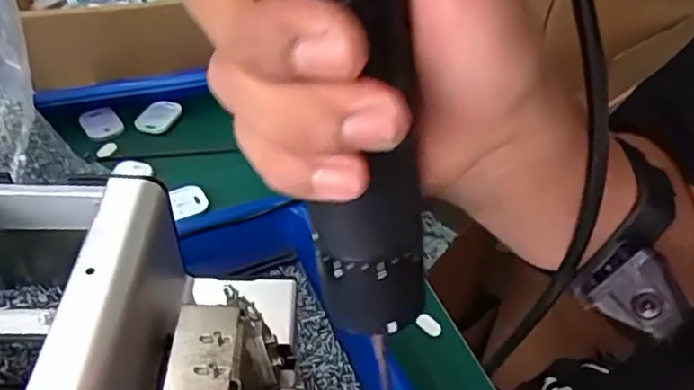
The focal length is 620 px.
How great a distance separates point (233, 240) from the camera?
0.411 meters

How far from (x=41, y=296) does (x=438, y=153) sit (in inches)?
8.24

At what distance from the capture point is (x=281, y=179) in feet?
0.544

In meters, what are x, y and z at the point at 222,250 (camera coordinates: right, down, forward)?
(-0.082, 0.036, 0.412)

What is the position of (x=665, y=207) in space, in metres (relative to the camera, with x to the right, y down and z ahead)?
(0.147, 0.006, 0.289)

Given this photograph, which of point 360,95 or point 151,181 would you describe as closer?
point 360,95

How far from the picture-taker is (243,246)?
41.2 cm

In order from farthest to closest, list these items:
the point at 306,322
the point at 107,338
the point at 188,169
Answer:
1. the point at 188,169
2. the point at 306,322
3. the point at 107,338

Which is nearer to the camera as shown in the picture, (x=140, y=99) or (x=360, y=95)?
(x=360, y=95)

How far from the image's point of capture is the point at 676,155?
33.5 centimetres

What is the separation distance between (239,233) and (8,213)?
16.1cm

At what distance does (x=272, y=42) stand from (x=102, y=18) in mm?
409

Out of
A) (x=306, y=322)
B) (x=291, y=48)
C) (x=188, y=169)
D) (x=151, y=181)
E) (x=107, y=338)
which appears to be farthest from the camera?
(x=188, y=169)

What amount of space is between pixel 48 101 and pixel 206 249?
19.5cm

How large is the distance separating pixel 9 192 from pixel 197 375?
112mm

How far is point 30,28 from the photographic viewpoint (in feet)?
1.597

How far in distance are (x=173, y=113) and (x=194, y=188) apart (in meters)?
0.094

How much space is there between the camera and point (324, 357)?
1.217ft

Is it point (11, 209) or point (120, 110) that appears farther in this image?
point (120, 110)

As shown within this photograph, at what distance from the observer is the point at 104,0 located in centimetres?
60.2

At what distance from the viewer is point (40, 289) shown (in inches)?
11.71

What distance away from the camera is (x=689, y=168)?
1.079 ft

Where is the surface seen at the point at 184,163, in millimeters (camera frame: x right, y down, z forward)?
(-128, -25, 494)
